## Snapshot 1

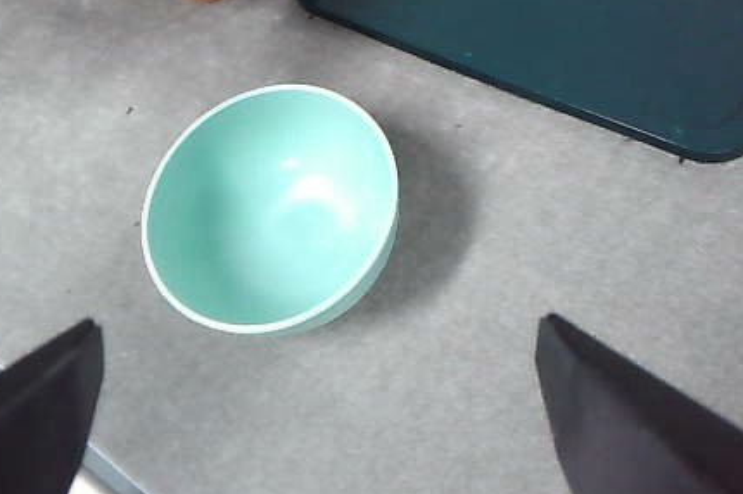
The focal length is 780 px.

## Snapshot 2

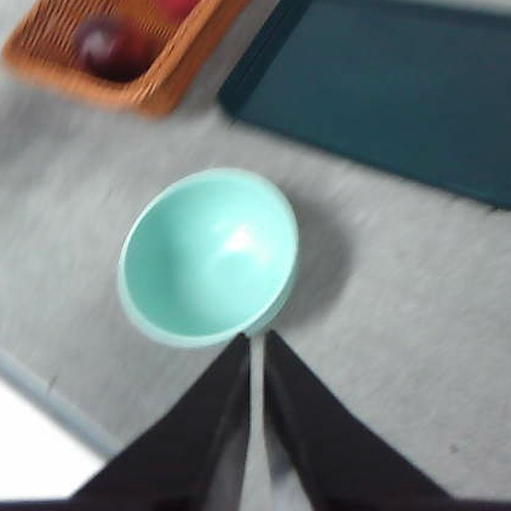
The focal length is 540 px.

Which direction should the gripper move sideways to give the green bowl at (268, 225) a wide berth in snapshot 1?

right

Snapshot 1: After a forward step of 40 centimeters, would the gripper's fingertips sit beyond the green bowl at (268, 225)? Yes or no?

yes

